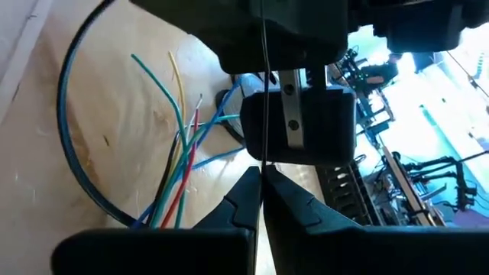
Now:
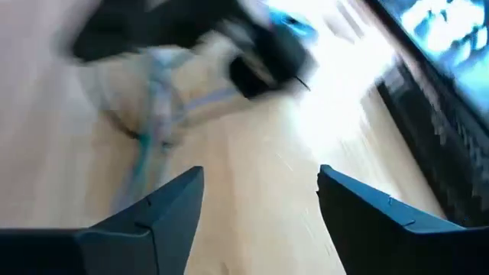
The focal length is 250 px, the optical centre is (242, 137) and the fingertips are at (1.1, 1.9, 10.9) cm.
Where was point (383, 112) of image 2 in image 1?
[317, 185]
